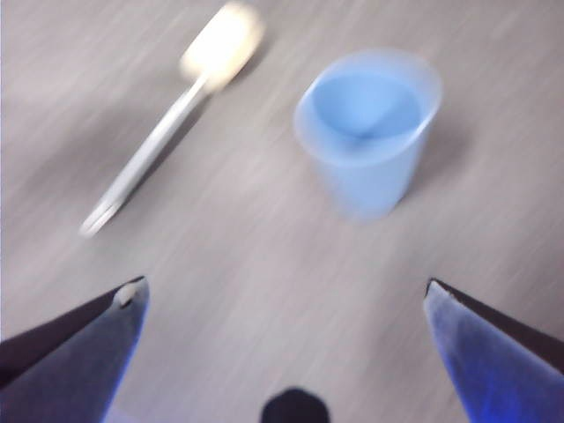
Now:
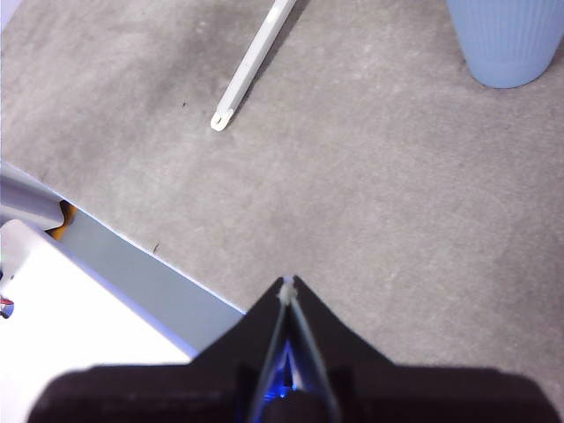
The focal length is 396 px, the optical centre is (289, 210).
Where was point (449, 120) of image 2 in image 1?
[314, 247]
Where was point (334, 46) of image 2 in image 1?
[218, 166]
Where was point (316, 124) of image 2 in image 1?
[195, 238]
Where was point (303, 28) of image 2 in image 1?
[190, 145]
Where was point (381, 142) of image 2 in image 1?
[254, 262]
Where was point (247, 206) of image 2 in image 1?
hidden
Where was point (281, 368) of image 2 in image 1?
on the gripper
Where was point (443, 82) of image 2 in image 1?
[310, 212]
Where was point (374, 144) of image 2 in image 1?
[248, 264]
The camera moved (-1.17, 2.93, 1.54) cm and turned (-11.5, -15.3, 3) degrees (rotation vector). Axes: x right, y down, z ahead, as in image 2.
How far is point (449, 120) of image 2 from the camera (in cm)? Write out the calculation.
Same point in image 1: (314, 247)
Lens distortion: small
Without the rotation = (314, 247) rotated by (11.5, 15.3, -3) degrees = (425, 162)
Disparity in y = 162 − 120 = 42 px
Pixels from centre = 162 − 210 = -48 px
Depth = (focal length × move down − pixels from centre × move ahead) ÷ disparity = (396 × 2.93 − (-48) × 1.54) ÷ 42 = (1160.28 − (-73.92)) ÷ 42 = 1234.2 ÷ 42 = 29.4 cm
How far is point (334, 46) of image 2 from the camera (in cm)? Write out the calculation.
Same point in image 1: (218, 166)
Lens distortion: small
Without the rotation = (218, 166) rotated by (11.5, 15.3, -3) degrees = (320, 84)
Disparity in y = 84 − 46 = 38 px
Pixels from centre = 84 − 210 = -126 px
Depth = (focal length × move down − pixels from centre × move ahead) ÷ disparity = (396 × 2.93 − (-126) × 1.54) ÷ 38 = (1160.28 − (-194.04)) ÷ 38 = 1354.32 ÷ 38 = 35.6 cm
